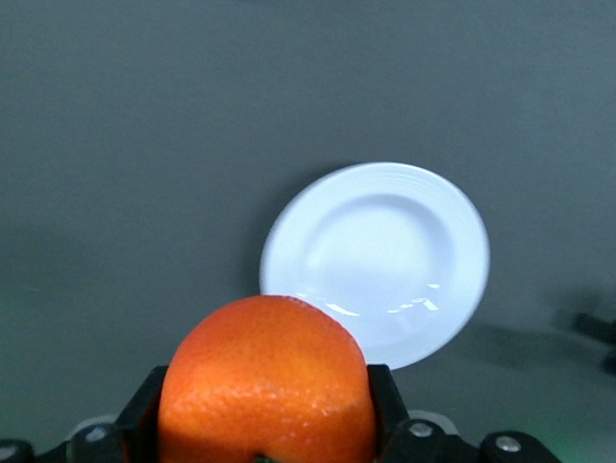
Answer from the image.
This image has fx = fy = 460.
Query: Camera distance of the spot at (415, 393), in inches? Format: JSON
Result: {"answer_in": 21.1}
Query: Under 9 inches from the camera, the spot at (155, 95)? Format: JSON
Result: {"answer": false}
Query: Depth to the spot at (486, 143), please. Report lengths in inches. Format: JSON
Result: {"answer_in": 17.8}
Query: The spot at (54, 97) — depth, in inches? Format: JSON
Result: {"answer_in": 15.3}
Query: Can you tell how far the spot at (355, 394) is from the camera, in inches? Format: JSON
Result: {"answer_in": 5.1}
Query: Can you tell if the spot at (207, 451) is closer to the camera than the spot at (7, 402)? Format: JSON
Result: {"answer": true}
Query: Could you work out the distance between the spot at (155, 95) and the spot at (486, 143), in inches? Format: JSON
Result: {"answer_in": 12.4}
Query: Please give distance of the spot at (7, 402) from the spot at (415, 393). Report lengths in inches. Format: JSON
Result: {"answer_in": 17.5}
